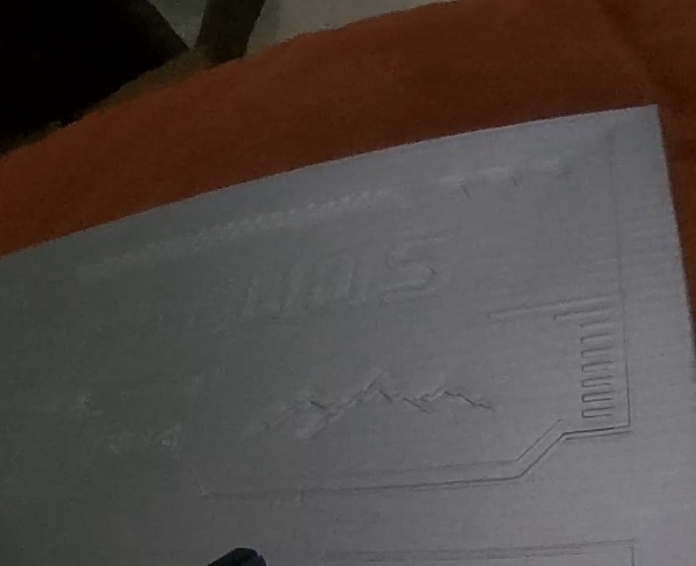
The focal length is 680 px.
Question: Estimate the distance between the camera and the surface at (x=351, y=504).
Answer: 12.5 centimetres

Question: nearer the camera? the surface at (x=289, y=124) or the surface at (x=269, y=3)
Answer: the surface at (x=289, y=124)

Question: Depth reading at the surface at (x=296, y=532)?
Answer: 12.6 centimetres

Question: Of the surface at (x=534, y=486) and the surface at (x=622, y=80), is the latter farther from the camera? Yes or no?
Answer: yes

